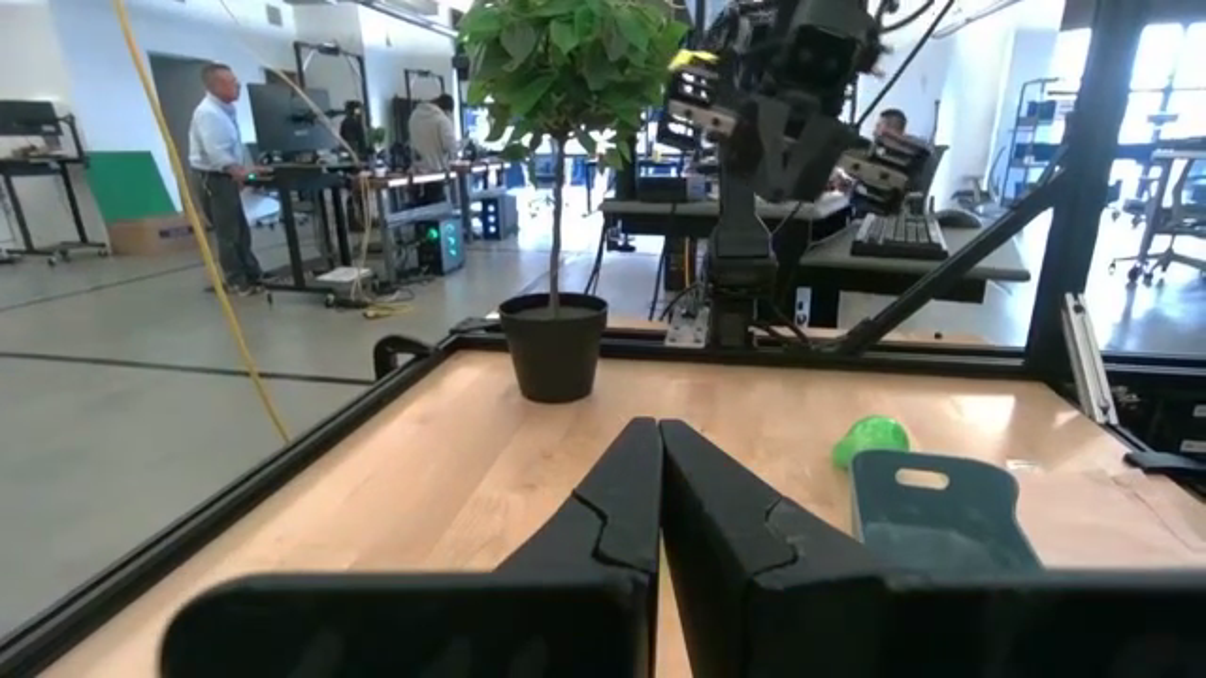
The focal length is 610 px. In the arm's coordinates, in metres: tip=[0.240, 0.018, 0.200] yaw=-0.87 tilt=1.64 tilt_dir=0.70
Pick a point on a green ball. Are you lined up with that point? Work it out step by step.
Green ball: pixel (877, 432)
Spot straight below the gripper: below the image
Offset right in the image: about 0.208 m
Offset up in the image: about 0.358 m
Image right, in the arm's axes = (cos(yaw), sin(yaw)) = (cos(-0.87), sin(-0.87)) = (0.645, -0.764)
Image up, in the arm's axes = (-sin(yaw), cos(yaw)) = (0.764, 0.645)
Move = offset right * image right + offset up * image up = 0.208 * (0.645, -0.764) + 0.358 * (0.764, 0.645) = (0.408, 0.072) m
Target = tip + move = (0.240, 0.018) + (0.408, 0.072) = (0.648, 0.090) m
Length of the move = sqrt(0.408^2 + 0.072^2) = 0.414 m
Lined up (within 0.02 m)? 0.414 >= 0.02, so no
